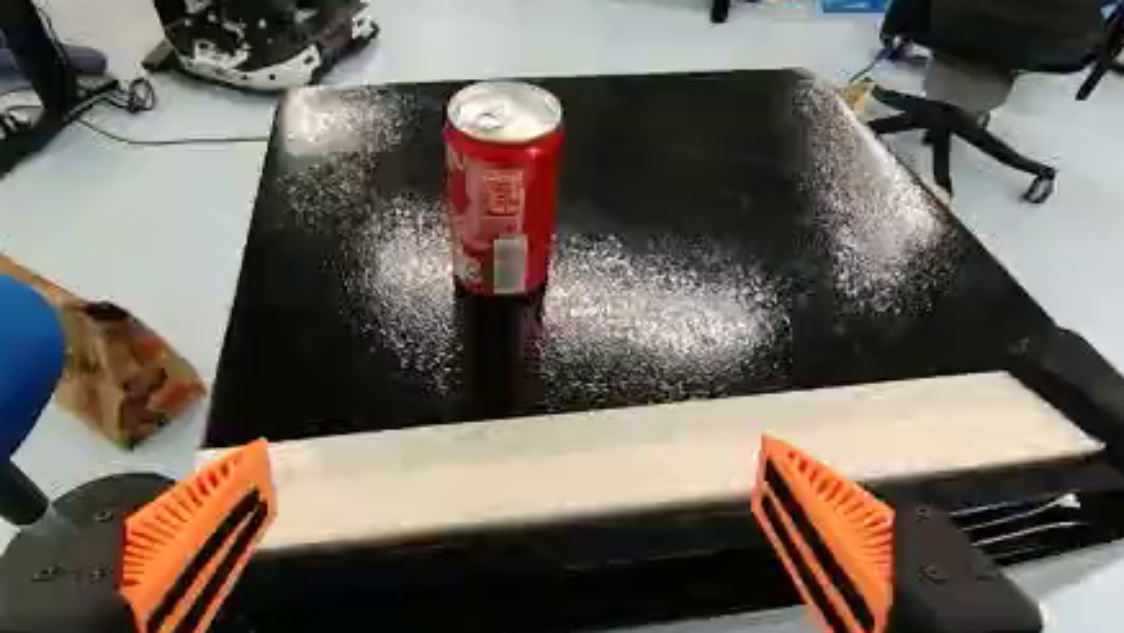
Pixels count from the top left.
Looking at the red can, how wide is it? Measure in centimeters.
Answer:
Somewhere near 5.4 cm.
What is the length of the red can at its widest or tallest, whichever is longer? Measure in centimeters.
Answer:
It's about 11.0 cm long.
